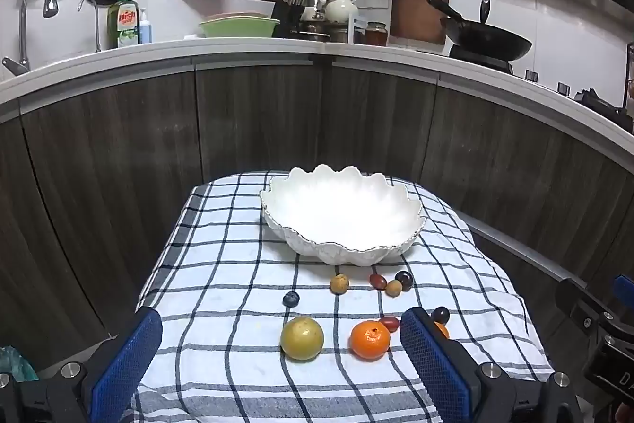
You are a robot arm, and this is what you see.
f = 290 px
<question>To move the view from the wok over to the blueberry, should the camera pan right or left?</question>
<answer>Left.</answer>
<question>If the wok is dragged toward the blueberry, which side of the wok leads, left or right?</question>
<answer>Left.</answer>
